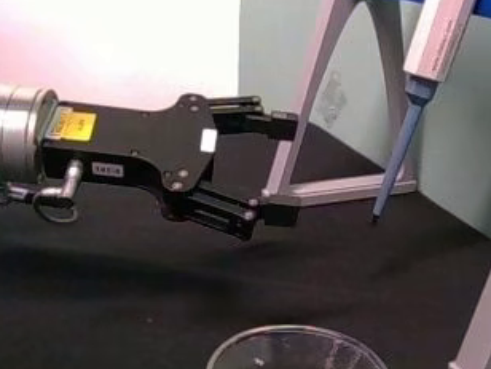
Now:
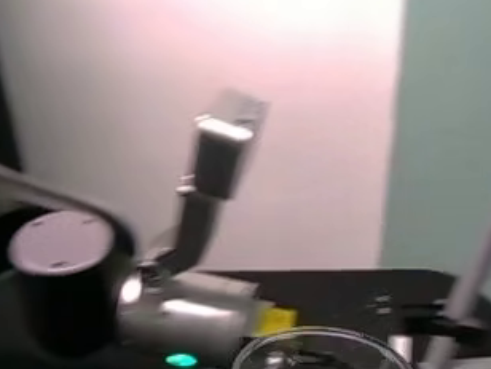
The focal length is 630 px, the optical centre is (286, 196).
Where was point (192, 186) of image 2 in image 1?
out of view
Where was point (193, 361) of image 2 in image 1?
out of view
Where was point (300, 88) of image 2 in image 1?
out of view
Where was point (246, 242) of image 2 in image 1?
hidden
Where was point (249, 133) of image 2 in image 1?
out of view
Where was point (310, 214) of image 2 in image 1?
[164, 79]
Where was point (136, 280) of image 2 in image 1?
out of view
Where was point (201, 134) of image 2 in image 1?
out of view
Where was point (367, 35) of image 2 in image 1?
out of view
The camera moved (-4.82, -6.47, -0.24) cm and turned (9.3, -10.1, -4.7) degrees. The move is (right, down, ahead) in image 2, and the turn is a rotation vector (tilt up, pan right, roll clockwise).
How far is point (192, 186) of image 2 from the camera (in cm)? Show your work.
In image 1: out of view, so can't triangulate
Estimated depth ≈ 30.9 cm
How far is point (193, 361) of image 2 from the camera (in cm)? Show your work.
In image 1: out of view, so can't triangulate
Estimated depth ≈ 38.1 cm
